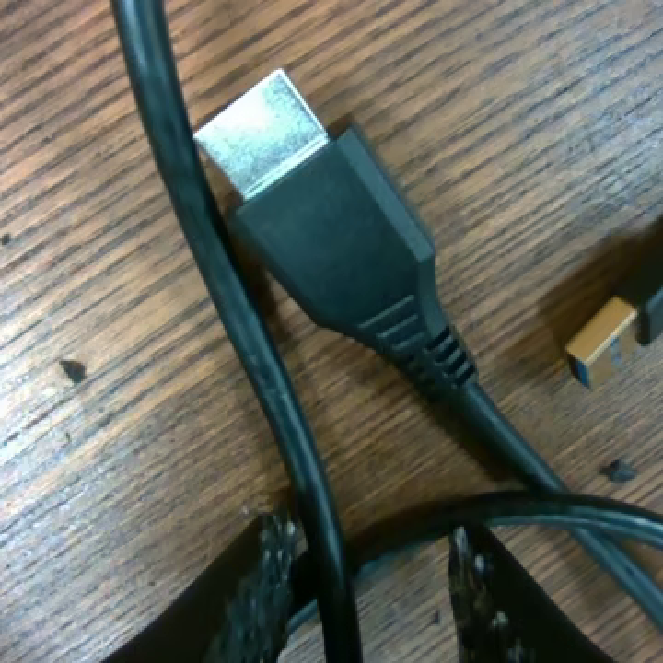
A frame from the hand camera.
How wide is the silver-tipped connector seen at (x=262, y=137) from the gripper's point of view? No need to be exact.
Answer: 14 mm
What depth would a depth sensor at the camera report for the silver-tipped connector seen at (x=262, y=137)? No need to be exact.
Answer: 76 mm
